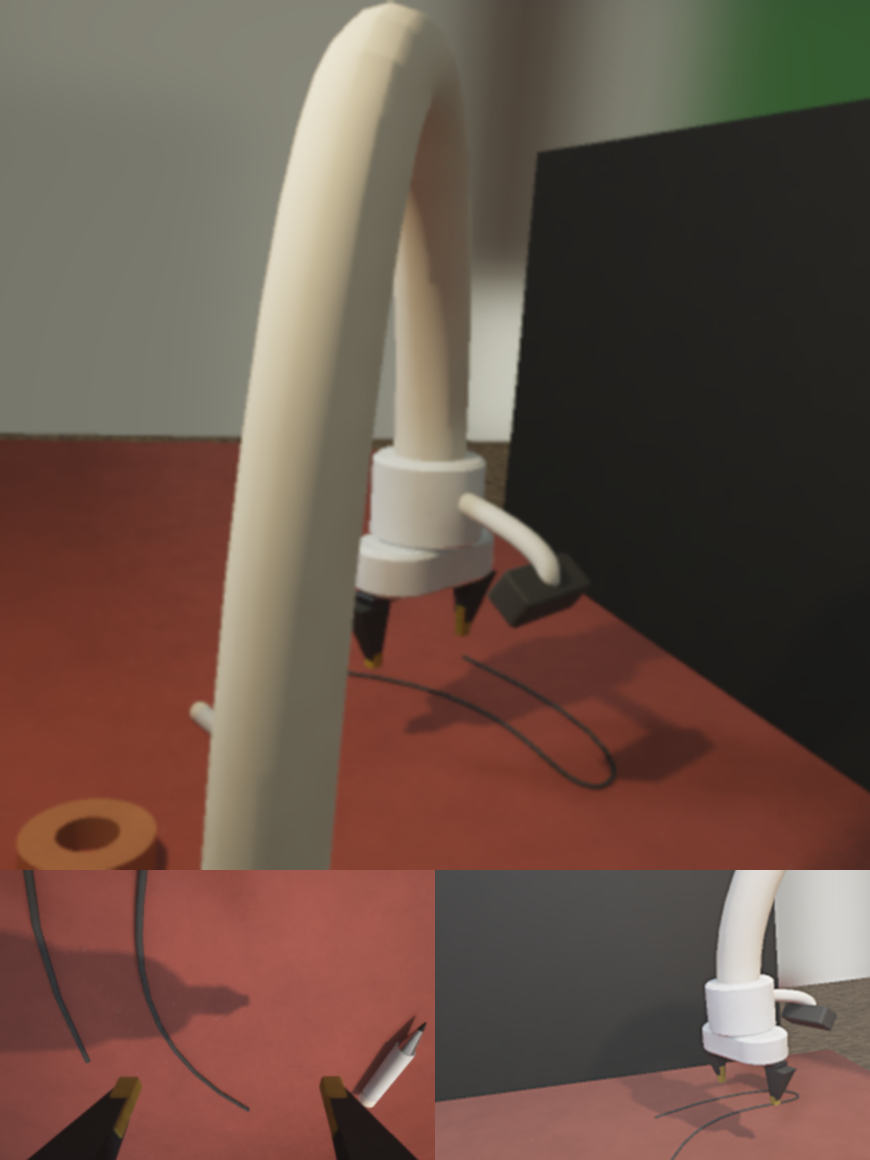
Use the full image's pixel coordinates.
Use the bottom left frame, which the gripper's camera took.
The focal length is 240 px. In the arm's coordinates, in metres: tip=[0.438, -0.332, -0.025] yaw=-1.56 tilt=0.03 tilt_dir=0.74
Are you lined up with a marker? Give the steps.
Marker: pixel (391, 1067)
Spot straight below the gripper: (238, 1001)
Offset right in the image: about 0.110 m
Offset up in the image: about -0.051 m
Image right, in the arm's axes = (cos(yaw), sin(yaw)) = (cos(-1.56), sin(-1.56)) = (0.011, -1.000)
Image up, in the arm's axes = (-sin(yaw), cos(yaw)) = (1.000, 0.011)
Move = offset right * image right + offset up * image up = 0.110 * (0.011, -1.000) + (-0.051) * (1.000, 0.011) = (-0.050, -0.111) m
New position = tip + move = (0.438, -0.332) + (-0.050, -0.111) = (0.388, -0.443) m
Distance to move = sqrt((-0.050)^2 + (-0.111)^2) = 0.122 m
Lined up (within 0.02 m)? 0.122 >= 0.02, so no
